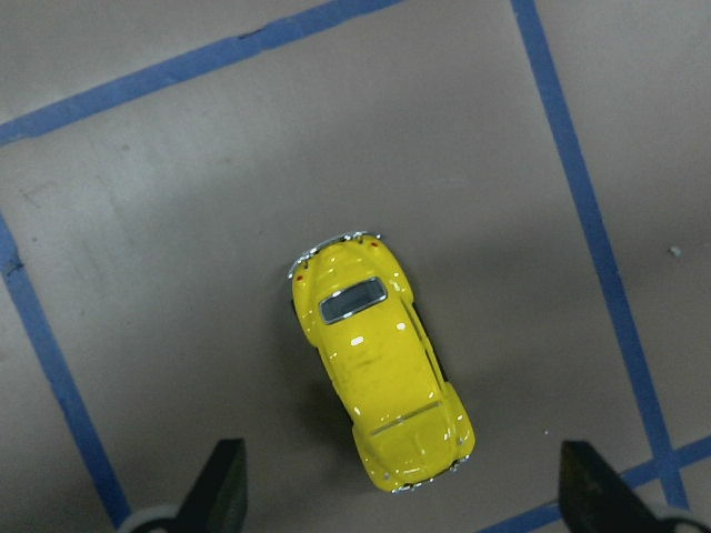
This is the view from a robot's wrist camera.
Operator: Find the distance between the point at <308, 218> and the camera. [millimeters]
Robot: 223mm
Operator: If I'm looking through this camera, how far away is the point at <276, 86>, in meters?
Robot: 0.217m
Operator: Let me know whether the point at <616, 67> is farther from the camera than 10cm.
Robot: Yes
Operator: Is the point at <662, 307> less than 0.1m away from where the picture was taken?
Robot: No
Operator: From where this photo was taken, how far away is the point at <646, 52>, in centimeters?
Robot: 22.5cm
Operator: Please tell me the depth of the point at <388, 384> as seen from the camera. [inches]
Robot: 7.7in
